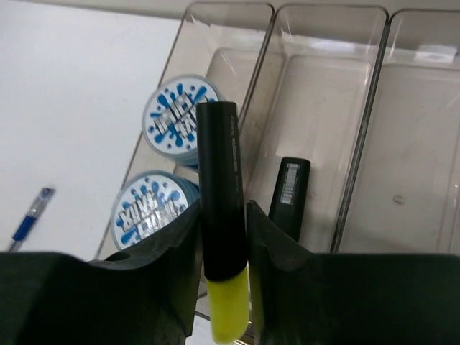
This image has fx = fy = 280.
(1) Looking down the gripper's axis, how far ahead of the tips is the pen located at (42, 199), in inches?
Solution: About 3.7 in along the axis.
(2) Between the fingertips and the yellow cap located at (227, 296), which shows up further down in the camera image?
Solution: The yellow cap located at (227, 296) is further down in the camera image.
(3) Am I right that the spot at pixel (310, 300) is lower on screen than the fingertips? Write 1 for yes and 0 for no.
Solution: 1.
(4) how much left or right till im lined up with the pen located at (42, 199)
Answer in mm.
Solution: 213 mm to the left, approximately.
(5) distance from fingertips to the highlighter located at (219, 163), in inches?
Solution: Looks like 1.4 in.
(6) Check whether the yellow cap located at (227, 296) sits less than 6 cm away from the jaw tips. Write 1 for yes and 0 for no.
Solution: 1
